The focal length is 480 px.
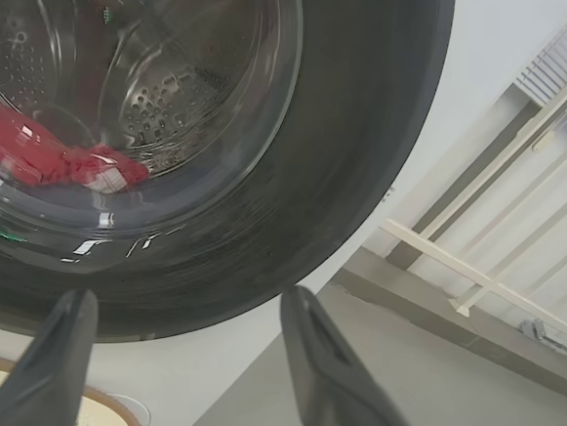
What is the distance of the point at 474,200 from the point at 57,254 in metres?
1.565

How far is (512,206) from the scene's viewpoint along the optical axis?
169.5 cm

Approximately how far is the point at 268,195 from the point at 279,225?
0.026 metres

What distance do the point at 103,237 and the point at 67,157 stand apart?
0.306 feet

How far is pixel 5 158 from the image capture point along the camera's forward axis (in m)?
0.381

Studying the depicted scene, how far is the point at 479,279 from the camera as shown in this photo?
1.811 meters

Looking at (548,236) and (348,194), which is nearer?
(348,194)

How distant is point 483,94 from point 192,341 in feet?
1.149

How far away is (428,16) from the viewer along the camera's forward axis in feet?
1.054

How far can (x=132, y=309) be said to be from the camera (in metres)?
0.392

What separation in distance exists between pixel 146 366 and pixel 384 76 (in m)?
0.372

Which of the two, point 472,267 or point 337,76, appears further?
point 472,267

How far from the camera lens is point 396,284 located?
5.723ft

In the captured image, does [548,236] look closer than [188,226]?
No

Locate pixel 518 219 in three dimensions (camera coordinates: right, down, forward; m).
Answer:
(0.774, 0.024, 1.761)

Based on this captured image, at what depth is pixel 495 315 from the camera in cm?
199.8

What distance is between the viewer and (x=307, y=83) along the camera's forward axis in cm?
35.1

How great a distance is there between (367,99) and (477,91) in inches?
4.61

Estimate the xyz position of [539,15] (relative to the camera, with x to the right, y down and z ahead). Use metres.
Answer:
(0.189, -0.148, 0.395)

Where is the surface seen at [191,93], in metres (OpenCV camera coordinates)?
(-0.080, -0.105, 0.414)

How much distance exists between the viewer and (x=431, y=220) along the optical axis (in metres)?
1.764
